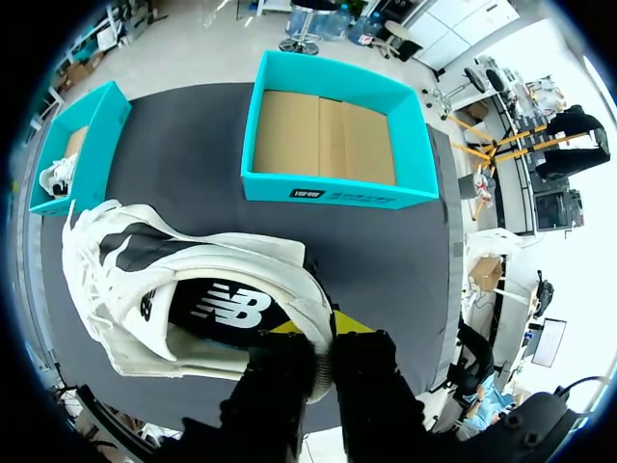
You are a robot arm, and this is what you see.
Operator: how far apart the spot at x=462, y=165 and the spot at x=277, y=133
[centimetres]
Robot: roughly 217.7 cm
Operator: Camera-to-spot at x=351, y=146 range (centimetres)?
Robot: Around 45.7 cm.
Operator: In this picture, how far from the camera is the spot at x=419, y=244 (centimetres)?
Robot: That's 51.6 cm.
Operator: I want to know how far the spot at x=375, y=171 is from the camera. [centimetres]
Robot: I'd estimate 47.4 cm.
